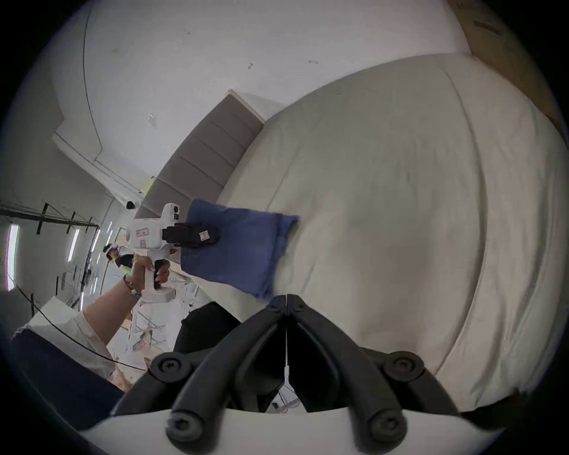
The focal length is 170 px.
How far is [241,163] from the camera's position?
36.84 inches

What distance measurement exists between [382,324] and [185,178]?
3.161 feet

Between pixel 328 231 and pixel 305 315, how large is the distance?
23.7 centimetres

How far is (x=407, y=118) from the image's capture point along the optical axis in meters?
0.27

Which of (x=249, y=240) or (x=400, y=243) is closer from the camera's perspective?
(x=400, y=243)

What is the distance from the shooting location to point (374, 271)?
8.47 inches

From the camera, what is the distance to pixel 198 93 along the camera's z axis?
976mm

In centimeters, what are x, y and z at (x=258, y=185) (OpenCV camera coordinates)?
(-9.5, -15.5, 59.9)

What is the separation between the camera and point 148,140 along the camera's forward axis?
68.20 inches

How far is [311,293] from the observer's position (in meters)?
0.27

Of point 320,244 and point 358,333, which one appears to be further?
point 320,244

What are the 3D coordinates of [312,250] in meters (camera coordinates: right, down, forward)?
(0.052, 0.043, 0.309)

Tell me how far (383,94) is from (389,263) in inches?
21.23

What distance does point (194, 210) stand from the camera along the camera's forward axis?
381 millimetres

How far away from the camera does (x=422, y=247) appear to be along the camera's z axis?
17.8cm

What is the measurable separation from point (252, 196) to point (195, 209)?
246mm

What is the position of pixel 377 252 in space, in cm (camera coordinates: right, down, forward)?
(13.8, 3.7, 22.3)

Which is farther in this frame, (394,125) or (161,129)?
(161,129)

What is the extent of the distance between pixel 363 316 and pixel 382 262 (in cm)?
8.1

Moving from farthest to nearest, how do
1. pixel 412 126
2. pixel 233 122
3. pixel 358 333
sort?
pixel 233 122, pixel 412 126, pixel 358 333

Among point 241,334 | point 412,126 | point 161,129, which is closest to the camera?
point 241,334

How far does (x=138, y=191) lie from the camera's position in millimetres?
3060

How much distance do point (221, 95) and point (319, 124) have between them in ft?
3.34
